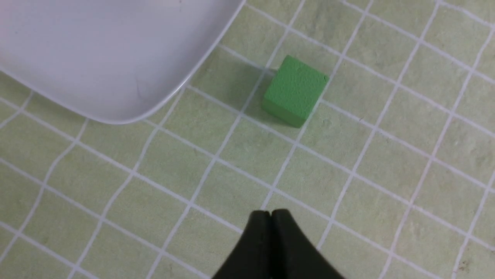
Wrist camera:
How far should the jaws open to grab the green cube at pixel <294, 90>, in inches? 1.3 in
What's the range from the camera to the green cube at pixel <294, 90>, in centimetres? 24.1 cm
